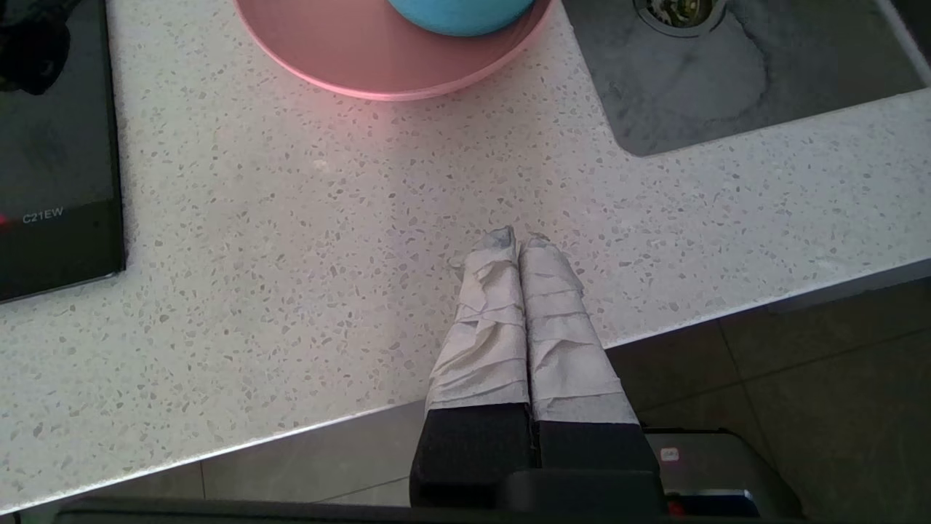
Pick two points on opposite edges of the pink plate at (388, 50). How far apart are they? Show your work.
True size ≈ 14.6 cm
Edges: (264, 50), (521, 50)
Size in pixels = 521 - 264 = 257 px
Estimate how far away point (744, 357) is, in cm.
116.2
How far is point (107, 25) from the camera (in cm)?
30.6
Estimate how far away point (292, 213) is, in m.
0.272
